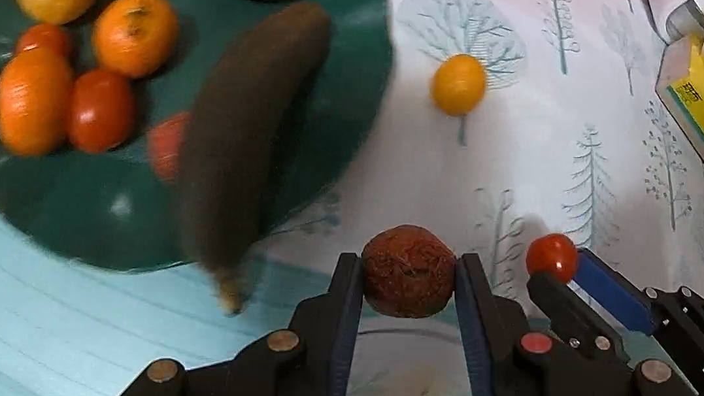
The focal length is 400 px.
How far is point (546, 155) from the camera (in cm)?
25.6
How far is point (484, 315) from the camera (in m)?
0.089
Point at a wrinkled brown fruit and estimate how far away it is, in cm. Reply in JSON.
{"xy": [408, 270], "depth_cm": 11.7}
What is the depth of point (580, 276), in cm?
18.6
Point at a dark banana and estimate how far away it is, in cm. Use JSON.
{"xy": [248, 128], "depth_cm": 13.2}
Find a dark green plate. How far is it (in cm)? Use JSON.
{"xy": [78, 206], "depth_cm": 13.0}
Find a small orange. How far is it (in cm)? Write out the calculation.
Pixel: (457, 83)
Edge pixels: (441, 110), (477, 58)
Apparent size = sqrt((477 - 441)**2 + (110 - 58)**2) = 63 px
Physical size ~ 3.6 cm
Depth = focal length * physical size / apparent size = 400 * 3.6 / 63 = 22.9 cm
